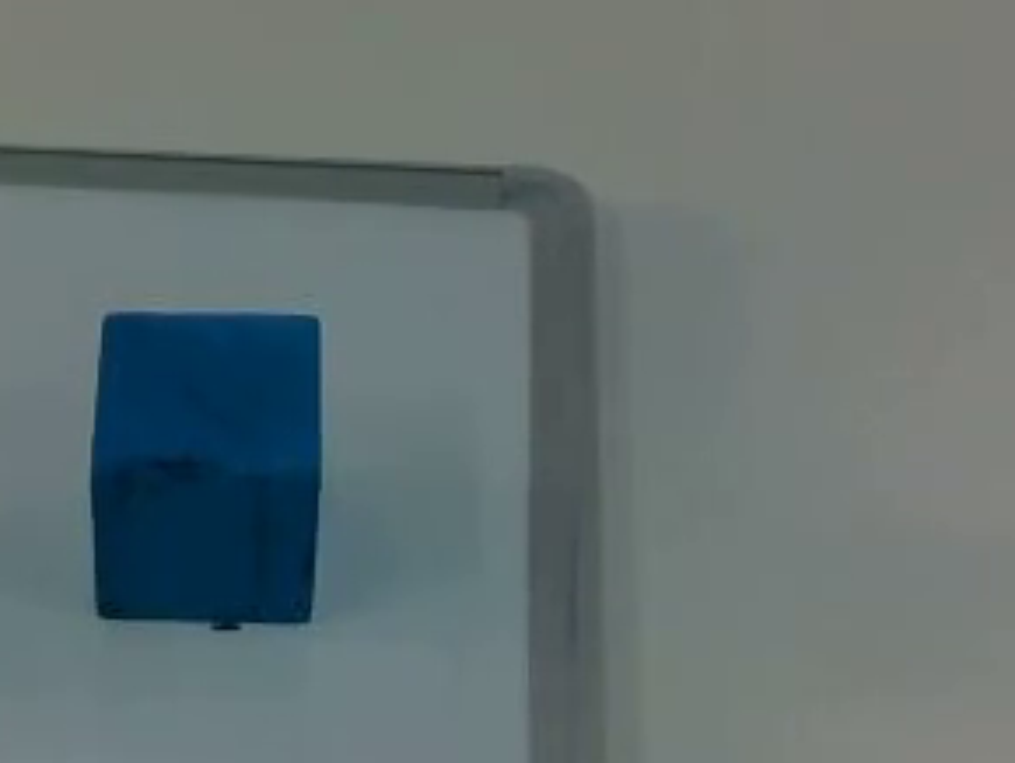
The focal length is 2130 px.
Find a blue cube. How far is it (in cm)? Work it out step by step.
Location: (204, 467)
Edges: (206, 313), (206, 624)
Size in the image = 624 − 313 = 311 px
True size ≈ 7.0 cm
Distance from the camera = focal length × true size ÷ size in the image = 2130 × 7.0 ÷ 311 = 47.9 cm
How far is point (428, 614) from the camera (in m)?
0.485
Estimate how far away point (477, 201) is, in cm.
58.2
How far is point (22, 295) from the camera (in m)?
0.559
